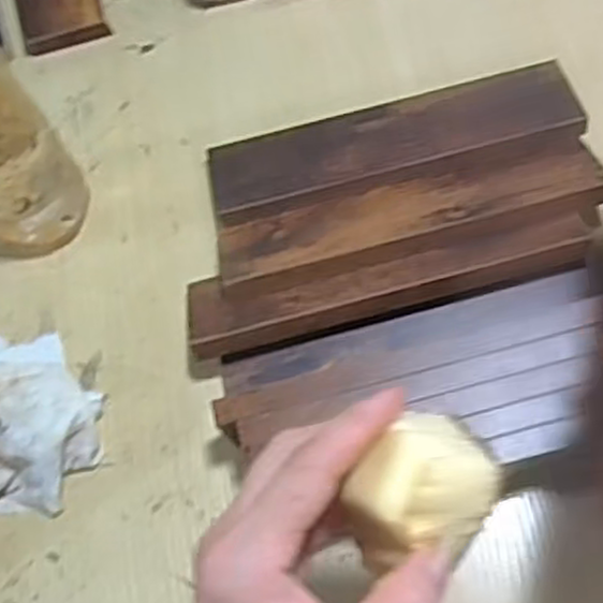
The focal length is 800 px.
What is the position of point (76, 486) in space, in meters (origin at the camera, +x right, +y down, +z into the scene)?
(-0.132, 0.111, 0.489)

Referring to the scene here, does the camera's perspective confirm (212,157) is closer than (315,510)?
No

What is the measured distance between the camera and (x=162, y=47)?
0.613m

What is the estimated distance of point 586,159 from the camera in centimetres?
49.5

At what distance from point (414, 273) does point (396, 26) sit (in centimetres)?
21.2

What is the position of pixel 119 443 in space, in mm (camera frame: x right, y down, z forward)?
(-109, 87, 497)

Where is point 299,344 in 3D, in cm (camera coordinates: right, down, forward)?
(0.0, 2.7, 49.2)

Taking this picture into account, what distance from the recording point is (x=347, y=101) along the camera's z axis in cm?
57.5

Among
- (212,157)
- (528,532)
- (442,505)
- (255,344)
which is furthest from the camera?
(212,157)

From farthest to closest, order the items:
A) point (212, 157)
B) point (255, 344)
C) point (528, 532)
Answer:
point (212, 157)
point (255, 344)
point (528, 532)

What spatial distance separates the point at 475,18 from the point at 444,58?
4.0 cm

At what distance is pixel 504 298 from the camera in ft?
1.573

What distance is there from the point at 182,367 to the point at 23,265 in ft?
0.438

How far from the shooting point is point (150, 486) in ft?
1.592

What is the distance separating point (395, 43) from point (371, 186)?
4.93 inches

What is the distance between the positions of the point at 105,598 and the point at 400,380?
8.42 inches

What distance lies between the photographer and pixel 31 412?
0.472 m

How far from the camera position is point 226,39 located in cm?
61.4

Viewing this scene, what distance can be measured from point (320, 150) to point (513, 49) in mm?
163

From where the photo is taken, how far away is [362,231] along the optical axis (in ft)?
1.629

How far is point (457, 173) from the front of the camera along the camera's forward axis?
519 mm

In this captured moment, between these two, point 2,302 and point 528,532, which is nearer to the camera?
point 528,532

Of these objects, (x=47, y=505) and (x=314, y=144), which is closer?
(x=47, y=505)
